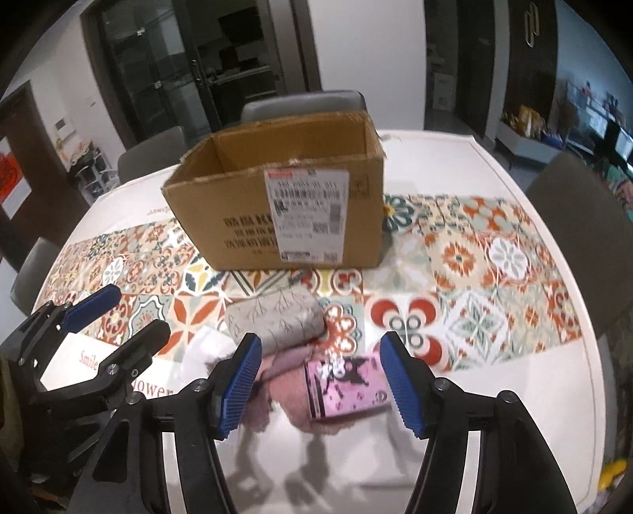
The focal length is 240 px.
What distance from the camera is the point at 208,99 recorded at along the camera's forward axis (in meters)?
1.160

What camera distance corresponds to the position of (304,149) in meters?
0.311

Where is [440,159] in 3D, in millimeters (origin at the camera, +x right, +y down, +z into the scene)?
(261, -247, 445)

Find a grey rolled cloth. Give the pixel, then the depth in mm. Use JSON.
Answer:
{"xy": [277, 320], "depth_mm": 225}

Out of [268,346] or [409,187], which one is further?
[409,187]

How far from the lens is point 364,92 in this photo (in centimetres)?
106.7

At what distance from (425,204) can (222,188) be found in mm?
306

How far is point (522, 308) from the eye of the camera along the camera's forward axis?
0.232m

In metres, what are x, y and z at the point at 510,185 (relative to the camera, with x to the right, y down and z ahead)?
(0.395, -0.181, 0.370)

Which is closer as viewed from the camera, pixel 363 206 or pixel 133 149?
pixel 363 206

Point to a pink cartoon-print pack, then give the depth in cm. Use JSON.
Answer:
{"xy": [349, 387], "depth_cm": 19.1}

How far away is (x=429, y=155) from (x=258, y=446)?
591 mm

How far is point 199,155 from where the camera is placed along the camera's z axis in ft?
0.909

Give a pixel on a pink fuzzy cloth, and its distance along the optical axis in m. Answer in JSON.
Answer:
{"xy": [289, 391], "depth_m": 0.213}

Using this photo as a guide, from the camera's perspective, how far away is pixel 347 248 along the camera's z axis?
10.52 inches

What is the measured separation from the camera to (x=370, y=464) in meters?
0.171

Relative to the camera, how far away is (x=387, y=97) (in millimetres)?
1075

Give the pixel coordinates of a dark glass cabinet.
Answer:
(190,74)

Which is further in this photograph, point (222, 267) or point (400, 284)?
point (222, 267)

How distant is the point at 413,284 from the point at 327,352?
0.130 metres

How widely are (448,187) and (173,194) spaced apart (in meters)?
0.430
